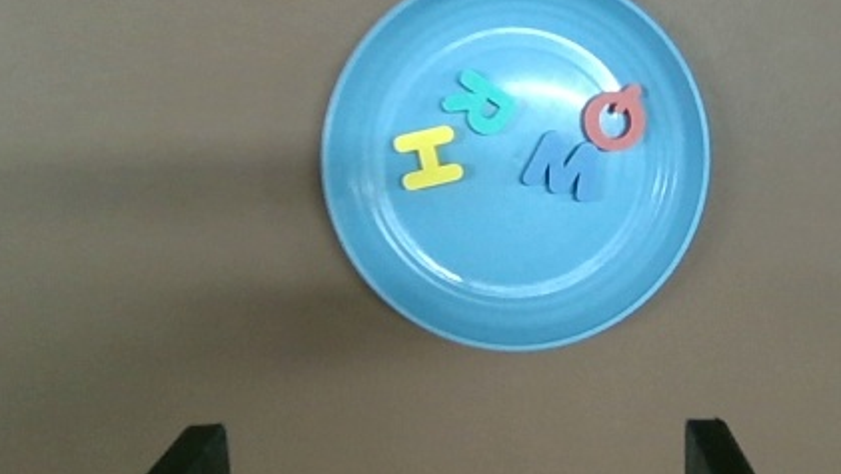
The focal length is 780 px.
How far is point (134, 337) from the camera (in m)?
0.416
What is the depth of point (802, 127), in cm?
42.8
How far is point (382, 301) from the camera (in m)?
0.421
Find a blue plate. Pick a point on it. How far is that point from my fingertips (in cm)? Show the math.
Where the fingertips would meet: at (458, 431), depth ≈ 16.4 cm
Blue plate: at (516, 207), depth ≈ 41.7 cm
Ahead = object depth - fingertip depth = 41.7 - 16.4 = 25.3 cm
Right of the fingertips ≈ 1.4 cm
Down from the fingertips ≈ -2.9 cm
Total distance = √(ahead² + right² + down²) = √(25.3² + 1.4² + (-2.9)²) = 25.5 cm
